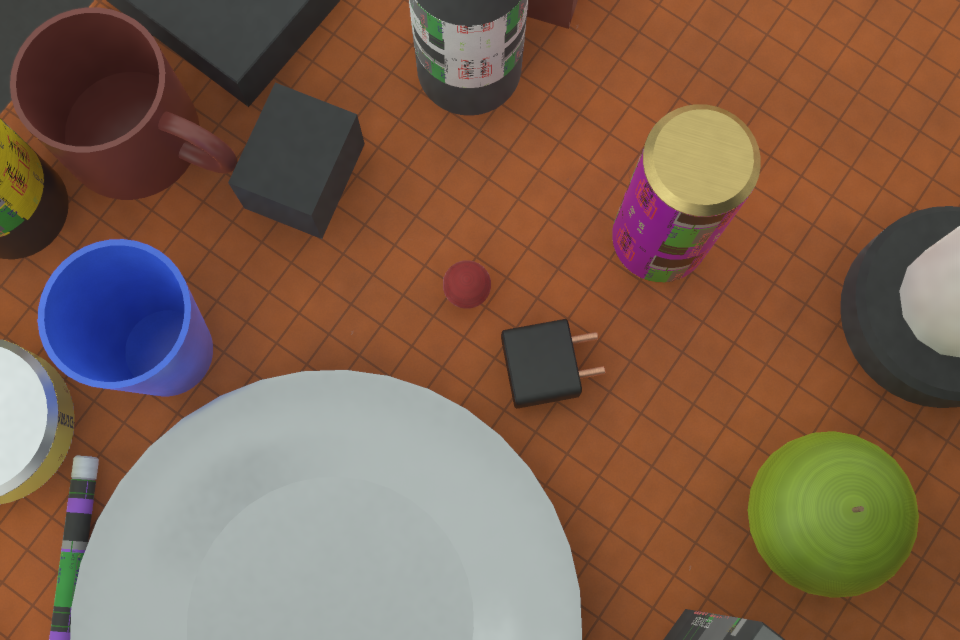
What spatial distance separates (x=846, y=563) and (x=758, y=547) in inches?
1.86

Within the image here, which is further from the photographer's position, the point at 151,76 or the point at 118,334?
the point at 151,76

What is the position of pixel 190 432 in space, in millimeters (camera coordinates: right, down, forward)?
(-150, 58, 630)

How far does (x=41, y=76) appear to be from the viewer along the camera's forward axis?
25.07 inches

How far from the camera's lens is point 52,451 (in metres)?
0.622

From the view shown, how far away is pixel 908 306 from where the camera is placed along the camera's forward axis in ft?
2.035

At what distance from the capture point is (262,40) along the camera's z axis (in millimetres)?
658

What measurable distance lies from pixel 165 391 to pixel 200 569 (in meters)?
0.095

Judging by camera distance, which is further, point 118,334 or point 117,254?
point 118,334

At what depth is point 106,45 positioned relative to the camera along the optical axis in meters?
0.653

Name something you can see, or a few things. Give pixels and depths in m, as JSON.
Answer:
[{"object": "cup", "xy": [124, 321], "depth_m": 0.645}, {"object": "can", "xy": [684, 191], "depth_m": 0.539}]

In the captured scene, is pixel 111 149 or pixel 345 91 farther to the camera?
pixel 345 91

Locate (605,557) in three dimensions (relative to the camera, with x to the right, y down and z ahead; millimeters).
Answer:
(66, 125, 638)

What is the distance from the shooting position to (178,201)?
0.677 meters

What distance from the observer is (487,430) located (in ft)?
2.065

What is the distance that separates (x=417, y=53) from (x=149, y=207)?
0.567 ft

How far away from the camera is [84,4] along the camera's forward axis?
168.8cm

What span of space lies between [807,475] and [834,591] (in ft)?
0.191
